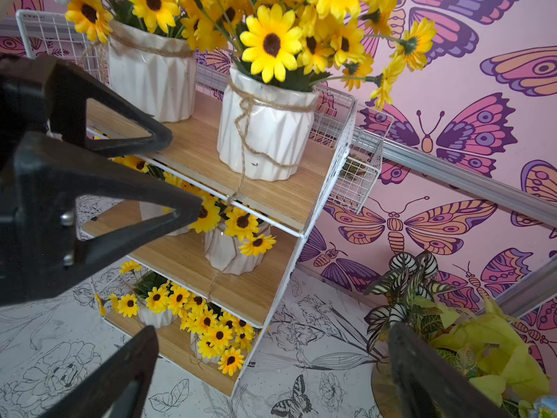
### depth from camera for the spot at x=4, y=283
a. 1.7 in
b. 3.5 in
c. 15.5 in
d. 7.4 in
b. 3.5 in

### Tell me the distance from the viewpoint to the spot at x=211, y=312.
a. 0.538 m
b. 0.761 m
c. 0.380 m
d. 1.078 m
c. 0.380 m

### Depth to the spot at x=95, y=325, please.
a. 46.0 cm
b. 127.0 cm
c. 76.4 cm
a. 46.0 cm

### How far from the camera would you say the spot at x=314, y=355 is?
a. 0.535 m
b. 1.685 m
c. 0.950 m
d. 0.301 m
a. 0.535 m

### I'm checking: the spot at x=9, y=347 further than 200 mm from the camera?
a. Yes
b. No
a. Yes

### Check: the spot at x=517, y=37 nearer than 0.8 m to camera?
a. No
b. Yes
b. Yes

